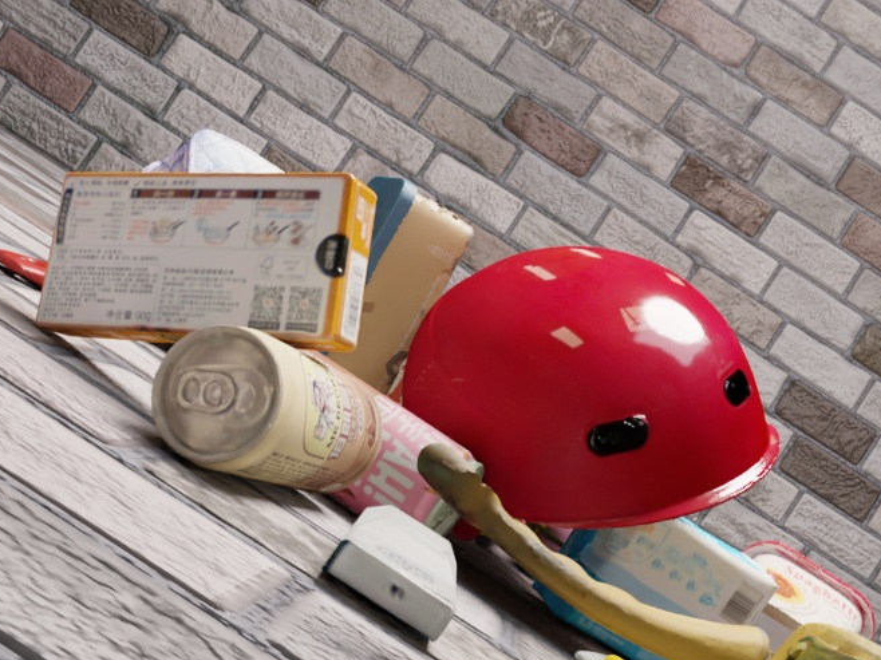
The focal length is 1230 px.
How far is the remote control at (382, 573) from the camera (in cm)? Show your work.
Edge pixels: (339, 542), (453, 617)
True size parallel to the image plane ≈ 5.4 cm
Size in pixels = √((453 - 339)² + (617 - 542)²) = 136 px
Depth = focal length × true size / size in pixels = 1230 × 5.4 / 136 = 48.8 cm
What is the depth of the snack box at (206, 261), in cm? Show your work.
Edge pixels: (49, 250), (367, 265)
True size parallel to the image plane ≈ 14.4 cm
Size in pixels = √((367 - 49)² + (265 - 250)²) = 318 px
Depth = focal length × true size / size in pixels = 1230 × 14.4 / 318 = 55.7 cm
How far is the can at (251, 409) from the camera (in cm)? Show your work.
Edge pixels: (152, 382), (381, 434)
True size parallel to the image plane ≈ 10.1 cm
Size in pixels = √((381 - 152)² + (434 - 382)²) = 235 px
Depth = focal length × true size / size in pixels = 1230 × 10.1 / 235 = 52.9 cm
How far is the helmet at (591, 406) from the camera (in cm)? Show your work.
Edge pixels: (401, 391), (759, 394)
True size parallel to the image plane ≈ 20.7 cm
Size in pixels = √((759 - 401)² + (394 - 391)²) = 358 px
Depth = focal length × true size / size in pixels = 1230 × 20.7 / 358 = 71.1 cm
